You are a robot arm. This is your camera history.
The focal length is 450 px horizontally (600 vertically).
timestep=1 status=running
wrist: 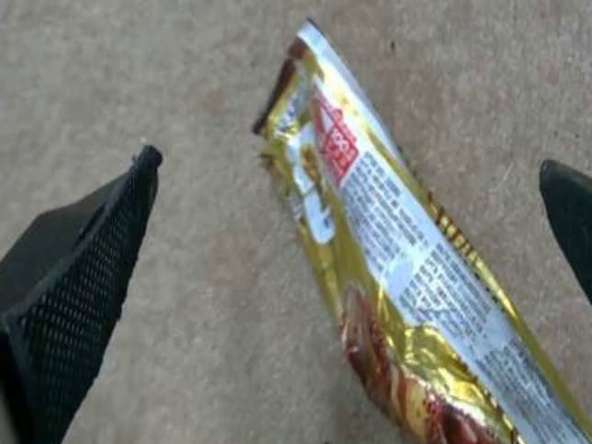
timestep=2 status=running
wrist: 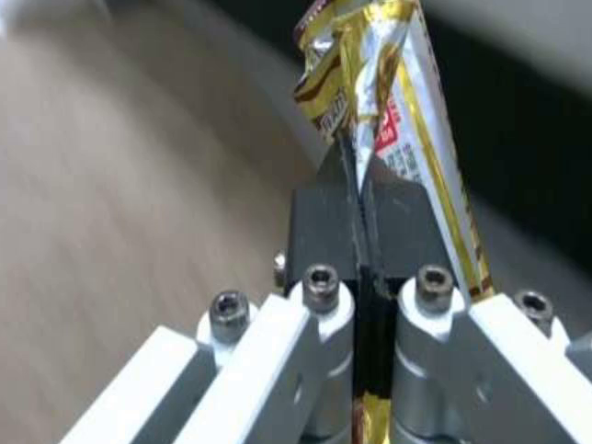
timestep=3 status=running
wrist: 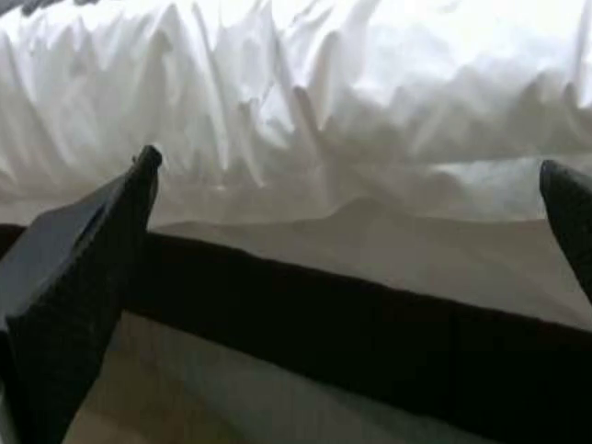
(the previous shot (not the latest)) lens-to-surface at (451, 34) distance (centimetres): 26.3
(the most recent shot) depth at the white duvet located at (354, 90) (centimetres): 36.7
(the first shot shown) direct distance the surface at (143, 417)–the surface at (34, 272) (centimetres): 15.2
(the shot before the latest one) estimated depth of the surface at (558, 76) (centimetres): 21.9
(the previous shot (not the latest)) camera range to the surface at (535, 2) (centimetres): 20.3
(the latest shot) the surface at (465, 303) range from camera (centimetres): 45.9
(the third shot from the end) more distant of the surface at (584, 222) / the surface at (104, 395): surface at (104, 395)
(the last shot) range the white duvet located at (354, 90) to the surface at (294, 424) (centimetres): 42.4
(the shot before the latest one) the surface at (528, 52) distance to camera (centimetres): 22.6
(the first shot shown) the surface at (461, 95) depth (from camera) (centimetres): 20.4
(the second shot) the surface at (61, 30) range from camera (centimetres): 91.4
